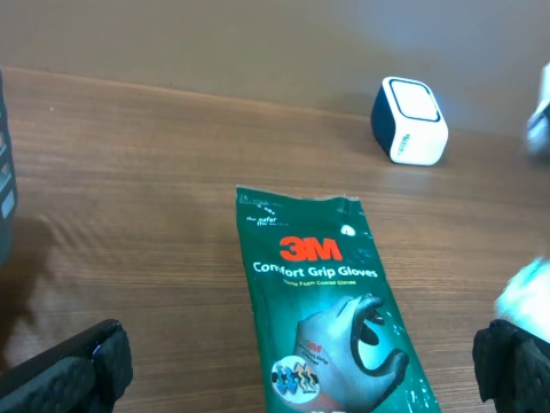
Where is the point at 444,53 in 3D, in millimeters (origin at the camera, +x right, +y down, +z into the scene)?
(284, -257, 598)

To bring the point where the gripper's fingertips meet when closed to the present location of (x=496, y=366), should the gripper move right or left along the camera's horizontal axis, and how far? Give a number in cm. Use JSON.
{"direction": "right", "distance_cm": 4.8}

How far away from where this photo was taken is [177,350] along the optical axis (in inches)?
10.39

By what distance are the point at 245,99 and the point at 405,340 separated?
457 mm

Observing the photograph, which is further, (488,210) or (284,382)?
(488,210)

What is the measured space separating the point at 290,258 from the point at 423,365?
13.7 centimetres

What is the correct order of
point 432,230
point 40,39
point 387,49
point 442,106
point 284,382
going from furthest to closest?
point 442,106
point 387,49
point 40,39
point 432,230
point 284,382

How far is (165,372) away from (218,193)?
20.1cm

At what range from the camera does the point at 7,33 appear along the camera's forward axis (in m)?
0.53

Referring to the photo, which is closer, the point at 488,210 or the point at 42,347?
the point at 42,347

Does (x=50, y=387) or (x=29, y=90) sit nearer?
(x=50, y=387)

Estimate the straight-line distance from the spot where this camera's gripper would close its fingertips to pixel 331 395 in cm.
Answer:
16.0

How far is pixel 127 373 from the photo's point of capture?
0.331 feet

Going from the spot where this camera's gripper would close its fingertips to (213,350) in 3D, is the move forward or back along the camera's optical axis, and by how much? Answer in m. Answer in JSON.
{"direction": "forward", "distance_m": 0.173}

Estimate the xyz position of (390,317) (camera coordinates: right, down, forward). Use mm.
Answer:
(94, 90, 295)

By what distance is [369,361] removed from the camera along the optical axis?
0.841 feet

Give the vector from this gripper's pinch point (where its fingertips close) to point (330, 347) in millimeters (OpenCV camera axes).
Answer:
(32, 64, 162)

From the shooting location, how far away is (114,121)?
48.6cm

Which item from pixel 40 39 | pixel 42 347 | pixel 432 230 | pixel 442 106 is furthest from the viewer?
pixel 442 106

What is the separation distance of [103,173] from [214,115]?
19.8 centimetres

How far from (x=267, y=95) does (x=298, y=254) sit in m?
0.36

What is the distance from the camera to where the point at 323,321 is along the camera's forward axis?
27.4 centimetres

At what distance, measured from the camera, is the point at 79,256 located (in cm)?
31.3

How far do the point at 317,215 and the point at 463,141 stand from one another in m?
0.42

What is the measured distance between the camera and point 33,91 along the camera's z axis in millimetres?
507

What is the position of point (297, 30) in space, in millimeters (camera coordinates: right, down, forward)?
(35, -264, 556)

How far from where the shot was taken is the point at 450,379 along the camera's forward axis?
277mm
